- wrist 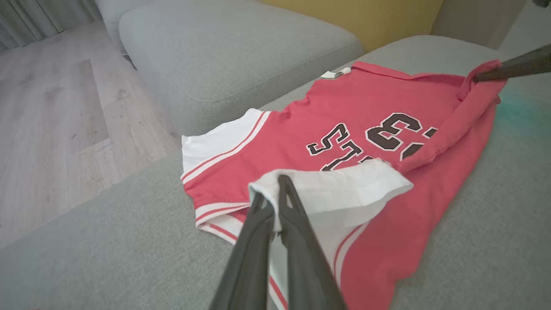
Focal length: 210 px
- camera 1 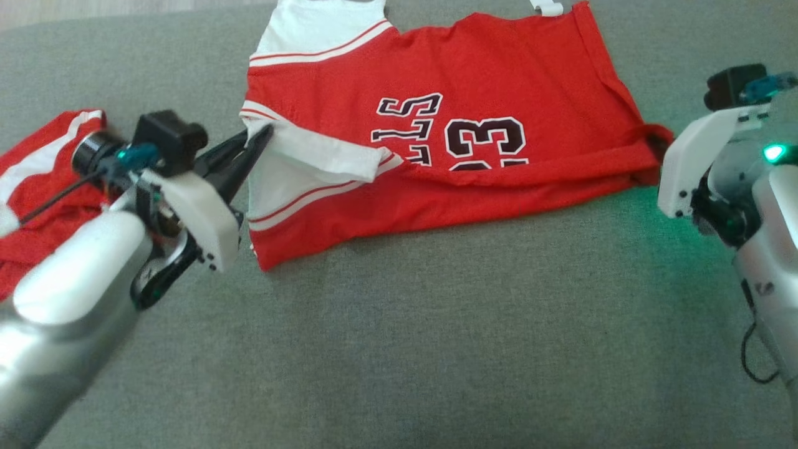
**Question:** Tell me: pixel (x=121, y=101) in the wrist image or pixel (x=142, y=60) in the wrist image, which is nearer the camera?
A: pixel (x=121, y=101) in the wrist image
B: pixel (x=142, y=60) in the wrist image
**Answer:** B

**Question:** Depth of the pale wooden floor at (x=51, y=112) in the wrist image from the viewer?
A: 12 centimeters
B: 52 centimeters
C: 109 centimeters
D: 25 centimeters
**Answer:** C

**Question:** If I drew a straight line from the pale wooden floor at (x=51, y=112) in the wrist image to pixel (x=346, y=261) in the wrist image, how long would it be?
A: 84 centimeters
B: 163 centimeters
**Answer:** B

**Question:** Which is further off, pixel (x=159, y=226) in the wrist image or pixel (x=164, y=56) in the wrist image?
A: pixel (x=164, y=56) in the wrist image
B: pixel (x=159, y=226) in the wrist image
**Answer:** A

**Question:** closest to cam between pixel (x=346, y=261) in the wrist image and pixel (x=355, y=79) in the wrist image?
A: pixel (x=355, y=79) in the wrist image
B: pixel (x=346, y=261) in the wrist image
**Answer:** B

